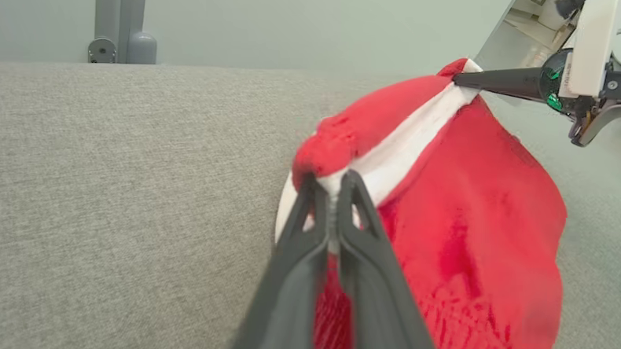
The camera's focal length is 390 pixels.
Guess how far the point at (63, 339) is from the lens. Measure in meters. Approx. 0.133 meters
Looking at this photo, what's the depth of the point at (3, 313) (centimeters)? Approx. 13.2 centimeters
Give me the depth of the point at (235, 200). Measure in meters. Approx. 0.210 meters
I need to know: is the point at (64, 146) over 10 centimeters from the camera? Yep
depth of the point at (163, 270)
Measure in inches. Approx. 6.5 inches
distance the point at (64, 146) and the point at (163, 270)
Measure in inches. Approx. 3.6 inches
